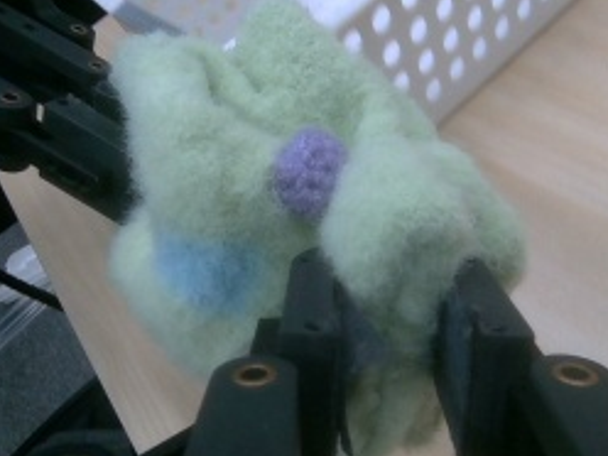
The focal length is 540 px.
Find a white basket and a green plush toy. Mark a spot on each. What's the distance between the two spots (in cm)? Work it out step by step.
White basket: pixel (435, 15), depth ≈ 20.9 cm
Green plush toy: pixel (295, 160), depth ≈ 9.2 cm
Difference across the image ≈ 9.0 cm
Depth difference = 20.9 - 9.2 = 11.7 cm
Total distance = √(difference across the image² + depth difference²) = √(9.0² + 11.7²) = 14.8 cm
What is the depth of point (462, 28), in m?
0.22
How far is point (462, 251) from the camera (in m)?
0.09
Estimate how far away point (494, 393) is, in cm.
7.4
